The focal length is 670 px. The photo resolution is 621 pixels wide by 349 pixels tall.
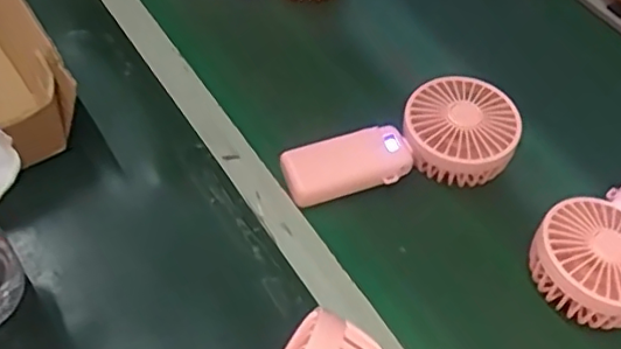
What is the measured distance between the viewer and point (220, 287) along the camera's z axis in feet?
1.440

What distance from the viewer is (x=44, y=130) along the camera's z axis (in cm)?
46.9

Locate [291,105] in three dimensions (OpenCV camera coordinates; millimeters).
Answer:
(-25, -93, 901)

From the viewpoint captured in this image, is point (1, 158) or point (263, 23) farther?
point (263, 23)

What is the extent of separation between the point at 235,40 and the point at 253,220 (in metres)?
0.375

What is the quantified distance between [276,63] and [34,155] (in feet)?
1.322

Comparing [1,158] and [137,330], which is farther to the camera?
[137,330]

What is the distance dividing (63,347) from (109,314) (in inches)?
1.24

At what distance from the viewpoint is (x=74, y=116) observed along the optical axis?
0.479 m

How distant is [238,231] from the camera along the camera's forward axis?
0.458 meters

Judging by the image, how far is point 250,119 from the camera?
921 millimetres

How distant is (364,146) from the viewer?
50.2cm

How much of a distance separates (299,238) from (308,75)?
0.413m

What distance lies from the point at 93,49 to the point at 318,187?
21.5 centimetres

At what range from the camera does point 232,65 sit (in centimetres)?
83.5

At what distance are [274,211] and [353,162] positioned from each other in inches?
2.68

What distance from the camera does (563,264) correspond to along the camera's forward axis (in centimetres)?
43.0

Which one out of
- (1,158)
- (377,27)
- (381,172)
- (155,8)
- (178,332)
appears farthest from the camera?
(377,27)

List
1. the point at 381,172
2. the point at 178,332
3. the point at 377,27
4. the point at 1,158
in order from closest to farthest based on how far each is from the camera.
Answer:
the point at 1,158 → the point at 178,332 → the point at 381,172 → the point at 377,27

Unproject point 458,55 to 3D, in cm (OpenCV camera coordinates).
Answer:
(17.8, -14.4, 79.4)

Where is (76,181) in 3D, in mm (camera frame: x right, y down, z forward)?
(-167, 5, 491)

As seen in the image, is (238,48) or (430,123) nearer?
(430,123)

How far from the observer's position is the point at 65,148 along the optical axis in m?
0.490
